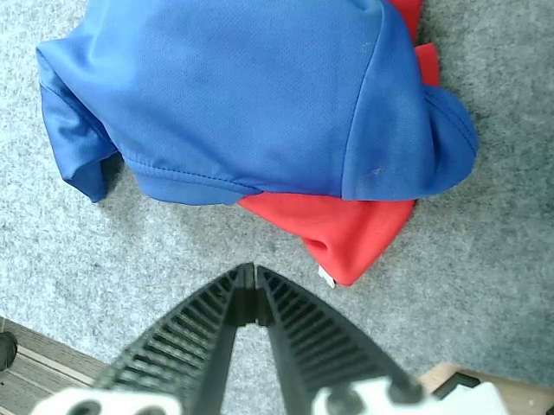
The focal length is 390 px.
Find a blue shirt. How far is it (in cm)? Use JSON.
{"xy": [252, 96], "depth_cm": 19.8}
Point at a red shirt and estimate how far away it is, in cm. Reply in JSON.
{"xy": [355, 233], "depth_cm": 23.6}
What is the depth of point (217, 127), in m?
0.209
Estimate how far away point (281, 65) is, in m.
0.188
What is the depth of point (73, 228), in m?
0.336
